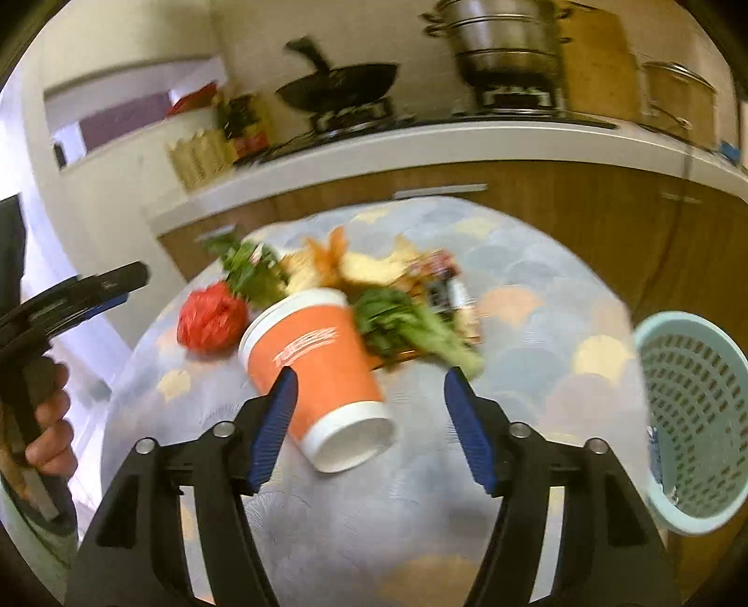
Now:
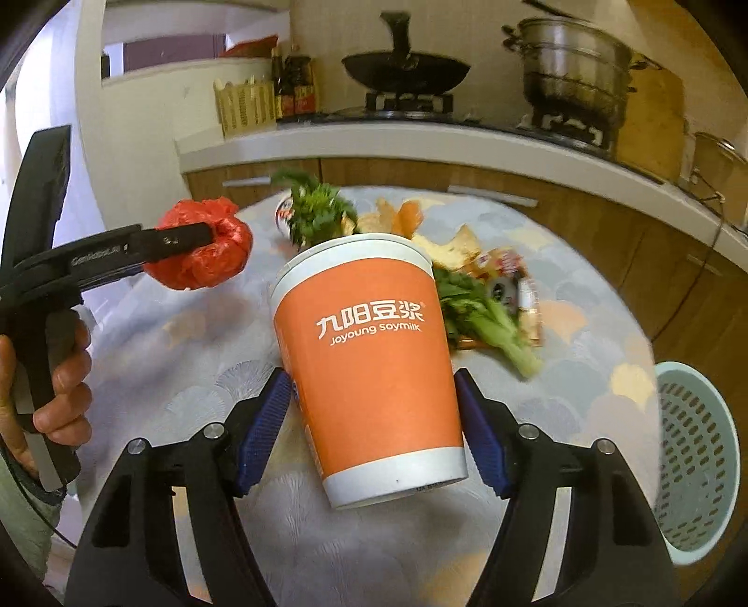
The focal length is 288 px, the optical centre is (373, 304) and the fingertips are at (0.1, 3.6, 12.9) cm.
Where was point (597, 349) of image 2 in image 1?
[554, 328]
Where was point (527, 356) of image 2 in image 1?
[463, 357]
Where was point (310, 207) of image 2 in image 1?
[237, 265]
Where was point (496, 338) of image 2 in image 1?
[427, 345]
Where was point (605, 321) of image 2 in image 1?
[564, 294]
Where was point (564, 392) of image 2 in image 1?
[515, 385]
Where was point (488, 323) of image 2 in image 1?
[417, 332]
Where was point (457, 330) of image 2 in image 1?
[392, 344]
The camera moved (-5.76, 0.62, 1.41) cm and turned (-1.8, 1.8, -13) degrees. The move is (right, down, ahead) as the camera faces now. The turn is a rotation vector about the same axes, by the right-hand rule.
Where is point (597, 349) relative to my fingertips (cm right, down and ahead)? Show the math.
Match in image 1: (554, 328)
Lens distortion: too large to triangulate
Estimated depth ≈ 18.4 cm
Right of the camera ≈ 18.7 cm
Down from the camera ≈ 3.7 cm
Offset = (right, down, depth) − fingertips = (18.7, 3.7, 18.4) − (0.1, 3.6, 12.9) = (18.6, 0.1, 5.5) cm
Would the fingertips close on that exact spot? no
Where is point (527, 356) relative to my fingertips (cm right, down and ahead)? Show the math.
Match in image 1: (463, 357)
Lens distortion: too large to triangulate
Estimated depth ≈ 17.1 cm
Right of the camera ≈ 10.3 cm
Down from the camera ≈ 3.5 cm
Offset = (right, down, depth) − fingertips = (10.3, 3.5, 17.1) − (0.1, 3.6, 12.9) = (10.2, -0.1, 4.2) cm
Would the fingertips close on that exact spot? no
